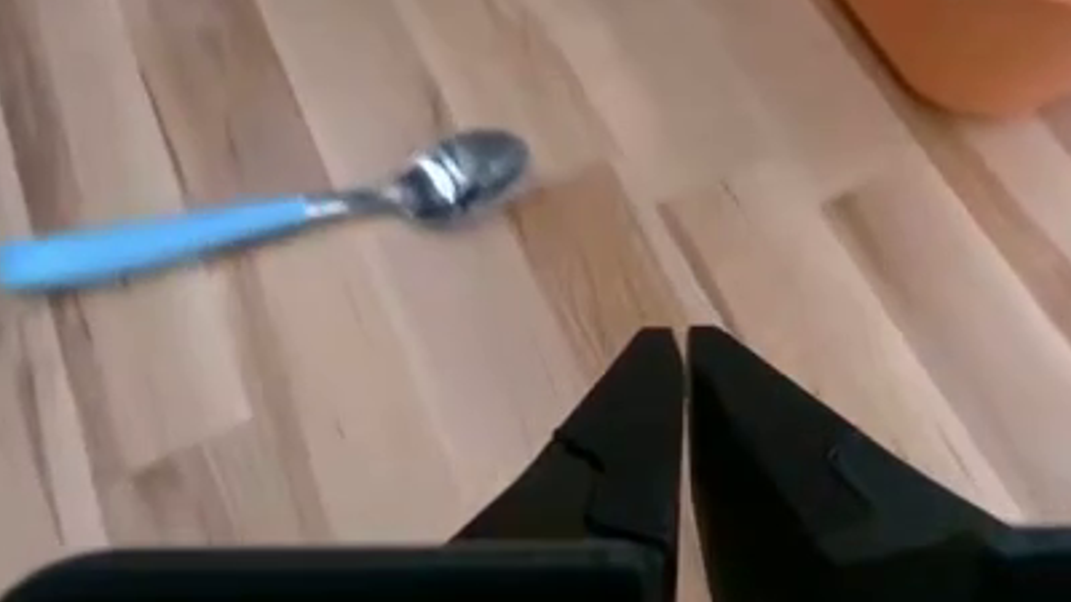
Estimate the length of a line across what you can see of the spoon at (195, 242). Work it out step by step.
Real size: about 15.5 cm
Edges: (7, 288), (524, 163)
Size in pixels = sqrt((524 - 7)^2 + (288 - 163)^2) = 532 px
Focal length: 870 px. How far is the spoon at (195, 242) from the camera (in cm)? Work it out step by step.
Depth = focal length * real size / size in pixels = 870 * 15.5 / 532 = 25.3 cm
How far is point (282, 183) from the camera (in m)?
0.275
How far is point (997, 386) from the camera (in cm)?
25.5
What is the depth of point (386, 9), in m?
0.307
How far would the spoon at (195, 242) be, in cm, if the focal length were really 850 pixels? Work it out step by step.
Depth = focal length * real size / size in pixels = 850 * 15.5 / 532 = 24.8 cm
